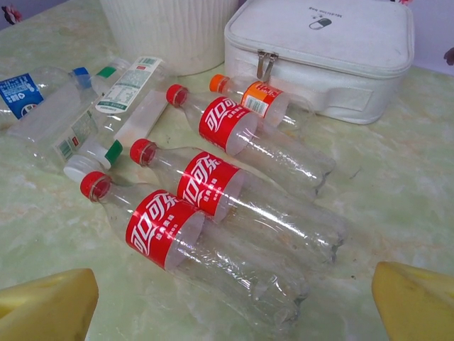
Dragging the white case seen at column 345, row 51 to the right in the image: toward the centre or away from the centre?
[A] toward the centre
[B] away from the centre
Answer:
B
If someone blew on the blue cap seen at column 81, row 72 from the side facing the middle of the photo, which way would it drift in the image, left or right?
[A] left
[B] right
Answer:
A
